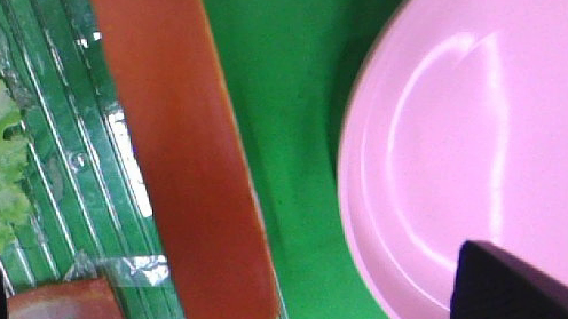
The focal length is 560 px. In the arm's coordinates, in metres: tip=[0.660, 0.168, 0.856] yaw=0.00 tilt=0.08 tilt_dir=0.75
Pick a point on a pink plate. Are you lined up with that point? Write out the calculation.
Pink plate: pixel (471, 129)
Where the gripper would land: (227, 284)
Error right in the image ≈ 0.113 m
Error up in the image ≈ -0.001 m
Image right, in the arm's axes = (cos(yaw), sin(yaw)) = (cos(0.00), sin(0.00)) = (1.000, 0.000)
Image up, in the arm's axes = (-sin(yaw), cos(yaw)) = (0.000, 1.000)
Move = error right × image right + error up × image up = 0.113 × (1.000, 0.000) + (-0.001) × (0.000, 1.000) = (0.113, -0.001) m
Goal = tip + move = (0.660, 0.168) + (0.113, -0.001) = (0.773, 0.167) m
Length of the move = √(0.113² + (-0.001)²) = 0.113 m
Lined up (within 0.02 m)? 0.113 ≥ 0.02, so no
